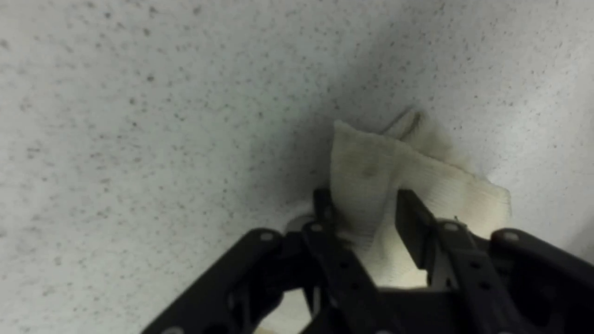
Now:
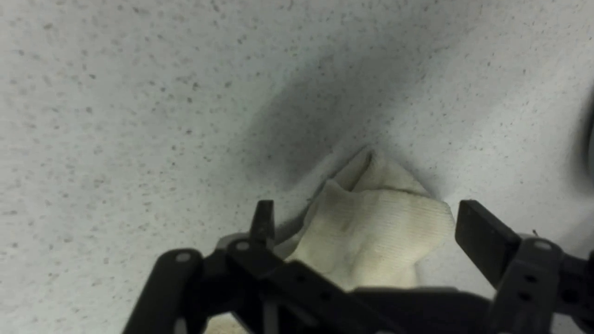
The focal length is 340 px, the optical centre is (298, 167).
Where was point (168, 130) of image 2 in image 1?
[124, 75]
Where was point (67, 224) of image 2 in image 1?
out of view
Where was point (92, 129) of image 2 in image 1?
[13, 71]
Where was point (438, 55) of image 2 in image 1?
out of view
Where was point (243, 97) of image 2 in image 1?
[222, 29]
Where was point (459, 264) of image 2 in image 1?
hidden
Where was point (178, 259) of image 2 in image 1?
on the gripper
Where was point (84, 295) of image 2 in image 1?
[37, 309]
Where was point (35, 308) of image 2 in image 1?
out of view
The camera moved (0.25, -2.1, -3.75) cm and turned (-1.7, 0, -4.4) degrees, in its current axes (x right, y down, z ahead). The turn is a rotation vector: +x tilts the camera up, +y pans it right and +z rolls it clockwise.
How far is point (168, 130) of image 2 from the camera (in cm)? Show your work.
Match in image 1: (124, 75)
Lens distortion: small
Corrected for the turn = (124, 75) rotated by (1.7, 0, 4.4) degrees = (130, 51)
Shift in y = 51 − 130 = -79 px
Pixels from centre = 51 − 167 = -116 px
Depth = (focal length × move down − pixels from centre × move ahead) ÷ shift = (340 × (-2.1) − (-116) × (-3.75)) ÷ (-79) = (-714 − 435) ÷ (-79) = -1149 ÷ (-79) = 14.5 cm
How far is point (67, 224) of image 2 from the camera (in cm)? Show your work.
Match in image 1: out of view, so can't triangulate
Depth ≈ 14.9 cm
